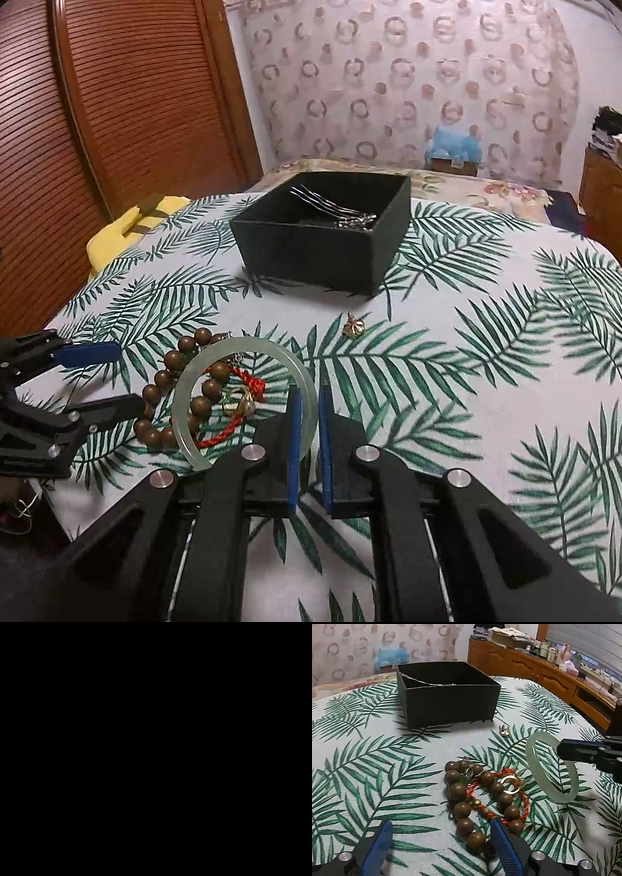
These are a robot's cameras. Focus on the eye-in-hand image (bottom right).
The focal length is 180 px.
How far is the surface at <525, 787> from where the picture was taken?
Answer: 17.9cm.
Report the depth value at the surface at <404, 757>.
Answer: 18.4cm.
how much behind the surface at <503, 830> is the surface at <534, 813>
Answer: 5.6cm.
Seen from the camera, which is farther off, the surface at <352, 770> or the surface at <551, 688>?
Answer: The surface at <551, 688>.
